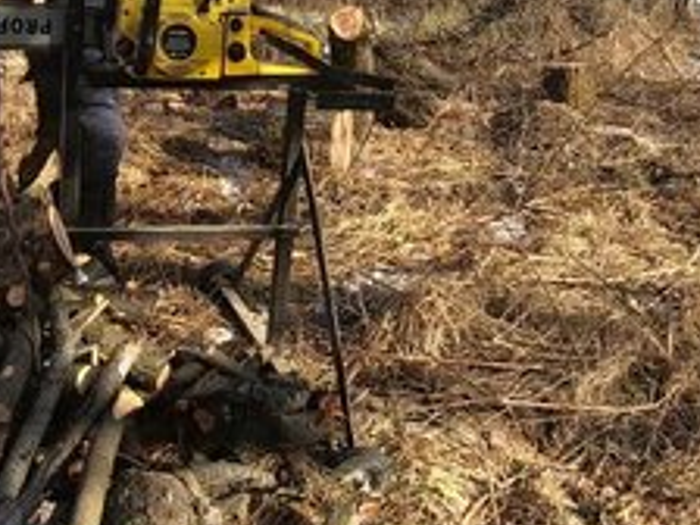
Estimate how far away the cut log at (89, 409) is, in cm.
274.6
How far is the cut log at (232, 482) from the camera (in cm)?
280.3
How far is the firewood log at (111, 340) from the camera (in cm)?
294.1
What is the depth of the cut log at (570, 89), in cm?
654.7
